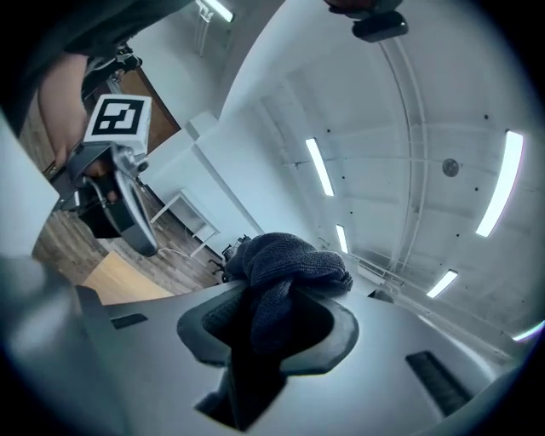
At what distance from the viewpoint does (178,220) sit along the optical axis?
2695 mm

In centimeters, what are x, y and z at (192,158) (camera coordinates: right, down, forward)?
(-170.8, -126.0, 244.2)

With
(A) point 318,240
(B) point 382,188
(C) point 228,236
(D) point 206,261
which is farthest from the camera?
(A) point 318,240

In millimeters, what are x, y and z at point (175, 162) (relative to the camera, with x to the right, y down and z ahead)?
(-2029, -1166, 2301)

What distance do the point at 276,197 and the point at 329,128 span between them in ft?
7.109

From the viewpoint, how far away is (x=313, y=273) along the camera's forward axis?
0.079 metres

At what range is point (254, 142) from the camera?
291.9cm

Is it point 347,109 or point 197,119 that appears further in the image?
point 197,119

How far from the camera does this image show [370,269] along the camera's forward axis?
3157 mm

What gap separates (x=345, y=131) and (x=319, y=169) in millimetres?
847

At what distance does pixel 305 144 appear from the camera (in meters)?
2.686

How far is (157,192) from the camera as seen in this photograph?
228.8cm

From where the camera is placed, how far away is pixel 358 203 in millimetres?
2746

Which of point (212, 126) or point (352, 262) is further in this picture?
point (352, 262)

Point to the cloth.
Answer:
(285, 266)

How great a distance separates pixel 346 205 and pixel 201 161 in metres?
3.716

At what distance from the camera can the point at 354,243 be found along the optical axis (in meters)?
3.861

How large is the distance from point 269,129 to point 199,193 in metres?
2.374
